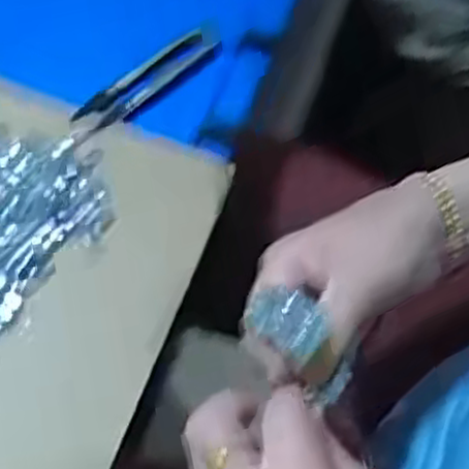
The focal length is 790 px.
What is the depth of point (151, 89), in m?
0.452
